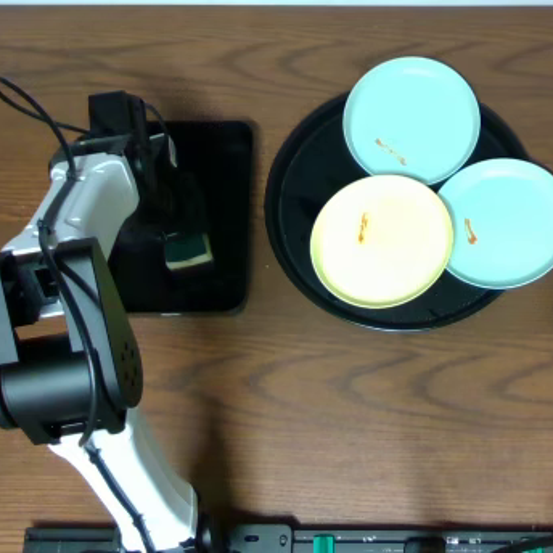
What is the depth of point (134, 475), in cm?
58.3
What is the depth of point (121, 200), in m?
0.65
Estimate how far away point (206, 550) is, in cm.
69.6
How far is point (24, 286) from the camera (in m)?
0.52
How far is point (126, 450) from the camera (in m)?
0.56
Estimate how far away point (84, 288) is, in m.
0.49
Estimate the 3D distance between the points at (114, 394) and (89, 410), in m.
0.03
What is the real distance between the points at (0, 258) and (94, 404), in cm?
11.9
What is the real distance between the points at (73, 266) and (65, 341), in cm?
5.8
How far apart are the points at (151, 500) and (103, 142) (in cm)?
32.9
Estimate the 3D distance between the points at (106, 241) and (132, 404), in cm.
14.6
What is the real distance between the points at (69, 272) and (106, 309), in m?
0.04
